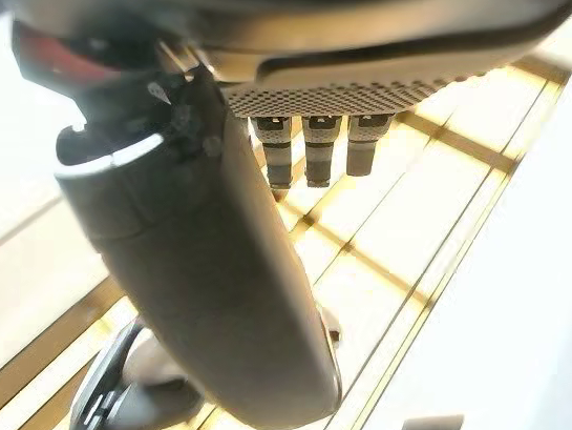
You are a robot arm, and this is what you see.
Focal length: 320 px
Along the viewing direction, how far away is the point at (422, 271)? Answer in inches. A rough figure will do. Depth: 39 inches.
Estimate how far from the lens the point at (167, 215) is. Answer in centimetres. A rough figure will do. Maybe 6 centimetres.
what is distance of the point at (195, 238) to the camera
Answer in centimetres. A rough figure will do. Roughly 6 centimetres.
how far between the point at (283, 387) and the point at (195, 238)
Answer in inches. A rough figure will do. Estimated: 2 inches.
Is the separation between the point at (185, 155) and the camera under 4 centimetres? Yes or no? no
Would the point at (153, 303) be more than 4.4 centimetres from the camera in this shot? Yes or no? yes
